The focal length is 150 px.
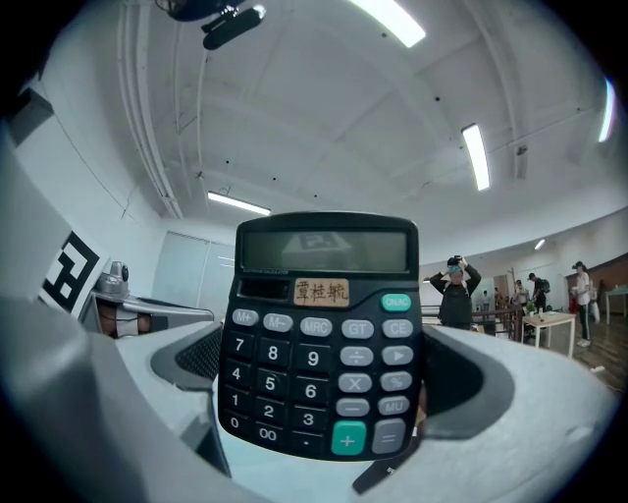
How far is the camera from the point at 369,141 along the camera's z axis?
2021 mm

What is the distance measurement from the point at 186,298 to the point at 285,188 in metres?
3.281

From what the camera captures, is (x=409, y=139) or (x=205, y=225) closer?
(x=409, y=139)

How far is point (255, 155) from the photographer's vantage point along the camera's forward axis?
2399 mm

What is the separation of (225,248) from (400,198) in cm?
436.4

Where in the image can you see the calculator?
[324,340]

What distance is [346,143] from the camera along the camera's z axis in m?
2.128

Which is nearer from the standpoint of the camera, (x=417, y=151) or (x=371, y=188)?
(x=417, y=151)

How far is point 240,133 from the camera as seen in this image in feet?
6.335

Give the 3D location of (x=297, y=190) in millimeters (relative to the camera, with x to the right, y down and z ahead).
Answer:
(-418, -1490, 3298)

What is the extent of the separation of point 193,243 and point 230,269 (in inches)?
41.19

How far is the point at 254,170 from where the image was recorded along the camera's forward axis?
108.08 inches

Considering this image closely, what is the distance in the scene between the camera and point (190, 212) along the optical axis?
284.2 cm

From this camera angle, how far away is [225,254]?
312.1 centimetres

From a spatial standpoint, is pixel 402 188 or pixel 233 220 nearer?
pixel 402 188

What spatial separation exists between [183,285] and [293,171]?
3364 mm

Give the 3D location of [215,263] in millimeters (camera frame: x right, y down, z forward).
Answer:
(-2264, 233, 2964)

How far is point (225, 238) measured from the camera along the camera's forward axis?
3.206m
